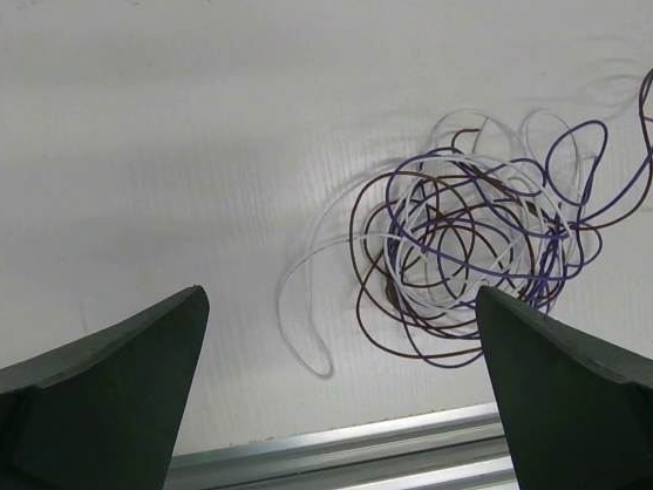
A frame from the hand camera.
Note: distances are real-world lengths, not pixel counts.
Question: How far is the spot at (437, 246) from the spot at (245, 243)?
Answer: 11.8 cm

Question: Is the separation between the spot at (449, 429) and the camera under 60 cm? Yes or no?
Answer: Yes

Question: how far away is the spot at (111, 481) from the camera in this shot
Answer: 9.1 cm

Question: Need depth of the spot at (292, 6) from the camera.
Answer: 26.3 cm

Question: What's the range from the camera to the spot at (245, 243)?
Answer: 27.5 cm

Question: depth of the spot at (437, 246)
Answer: 28.1 cm

